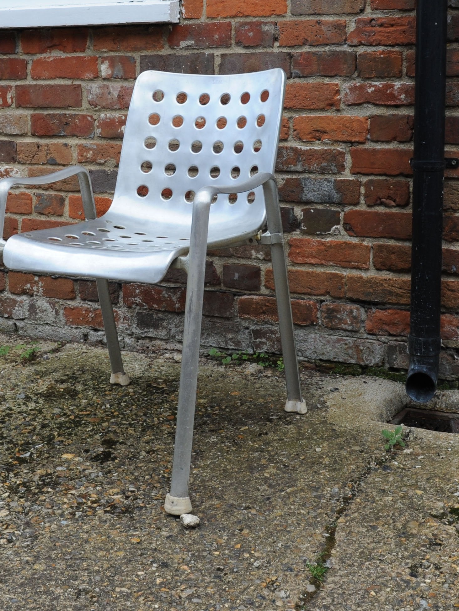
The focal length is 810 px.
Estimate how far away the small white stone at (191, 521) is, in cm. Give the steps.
Opposite edges: (180, 520), (200, 520)
Actual size ≈ 4.2 cm
Size in the image = 200 - 180 = 20 px
Distance from the camera = focal length · actual size / size in the image = 810 · 4.2 / 20 = 170.1 cm
